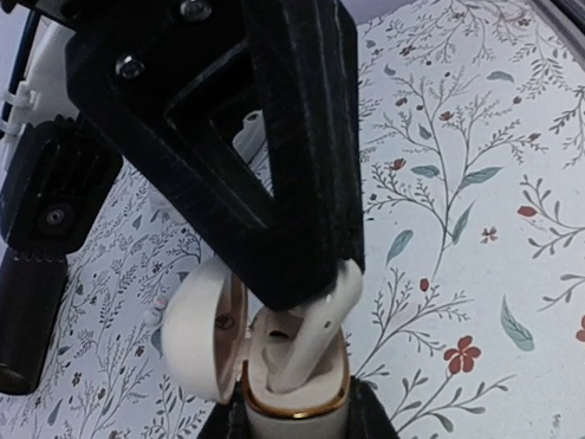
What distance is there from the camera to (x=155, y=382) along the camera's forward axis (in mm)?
277

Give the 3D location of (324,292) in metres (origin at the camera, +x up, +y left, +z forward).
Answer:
(-0.014, -0.006, 0.074)

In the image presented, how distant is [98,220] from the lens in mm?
596

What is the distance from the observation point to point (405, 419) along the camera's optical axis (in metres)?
0.17

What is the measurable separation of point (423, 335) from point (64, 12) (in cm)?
19.7

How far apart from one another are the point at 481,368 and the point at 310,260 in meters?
0.13

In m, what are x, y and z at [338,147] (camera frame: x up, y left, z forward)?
(0.014, -0.009, 0.078)

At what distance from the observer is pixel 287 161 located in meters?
0.07

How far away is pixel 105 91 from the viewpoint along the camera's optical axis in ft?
0.27

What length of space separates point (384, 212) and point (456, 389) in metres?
0.13

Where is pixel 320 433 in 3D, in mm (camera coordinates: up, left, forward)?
(-42, -5, 72)

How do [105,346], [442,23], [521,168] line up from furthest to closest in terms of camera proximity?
1. [442,23]
2. [105,346]
3. [521,168]

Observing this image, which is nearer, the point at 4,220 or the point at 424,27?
the point at 4,220

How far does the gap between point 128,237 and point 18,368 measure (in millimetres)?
212

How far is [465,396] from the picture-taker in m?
0.16

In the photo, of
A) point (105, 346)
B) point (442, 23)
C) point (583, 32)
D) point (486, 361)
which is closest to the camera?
point (486, 361)

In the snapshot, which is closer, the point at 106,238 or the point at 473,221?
the point at 473,221

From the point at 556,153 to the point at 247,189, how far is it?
0.21 meters

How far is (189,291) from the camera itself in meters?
0.08

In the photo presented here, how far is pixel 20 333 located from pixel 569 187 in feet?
1.72

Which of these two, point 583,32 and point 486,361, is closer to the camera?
point 486,361

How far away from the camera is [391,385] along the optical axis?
0.18 meters

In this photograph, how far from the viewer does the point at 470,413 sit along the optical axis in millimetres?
150
